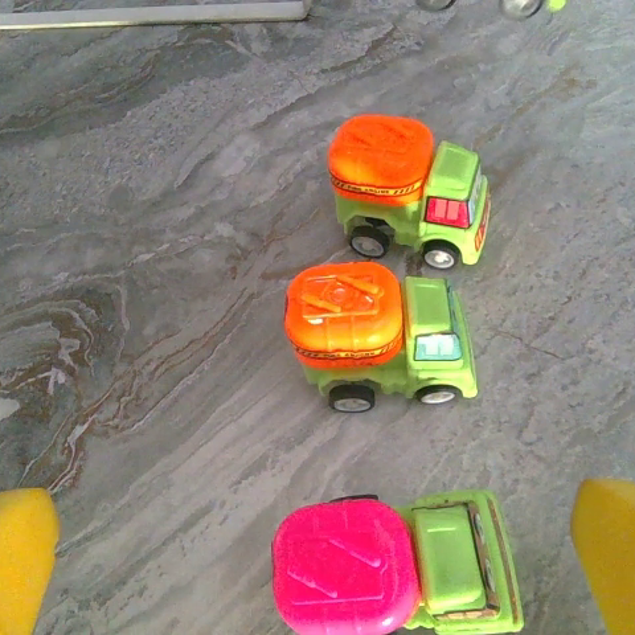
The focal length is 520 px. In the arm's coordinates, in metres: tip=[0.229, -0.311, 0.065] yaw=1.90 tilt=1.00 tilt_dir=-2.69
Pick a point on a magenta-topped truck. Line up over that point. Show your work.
Magenta-topped truck: pixel (394, 566)
Where the gripper would land: (322, 527)
Error right in the image ≈ 0.013 m
Error up in the image ≈ -0.008 m
Image right, in the arm's axes = (cos(yaw), sin(yaw)) = (cos(1.90), sin(1.90)) = (-0.323, 0.946)
Image up, in the arm's axes = (-sin(yaw), cos(yaw)) = (-0.946, -0.323)
Move = error right × image right + error up × image up = 0.013 × (-0.323, 0.946) + (-0.008) × (-0.946, -0.323) = (0.003, 0.015) m
Goal = tip + move = (0.229, -0.311) + (0.003, 0.015) = (0.232, -0.296) m
Length of the move = √(0.003² + 0.015²) = 0.015 m
Lined up before the move (within 0.02 m)? 0.015 < 0.02, so yes
